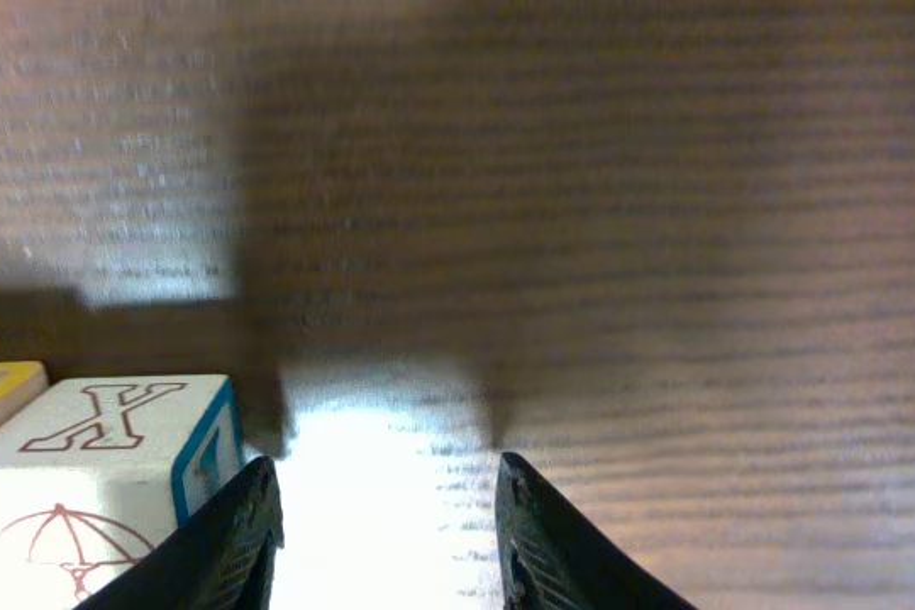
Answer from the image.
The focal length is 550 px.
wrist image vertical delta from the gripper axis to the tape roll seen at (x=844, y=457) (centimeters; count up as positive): can't see any tape roll
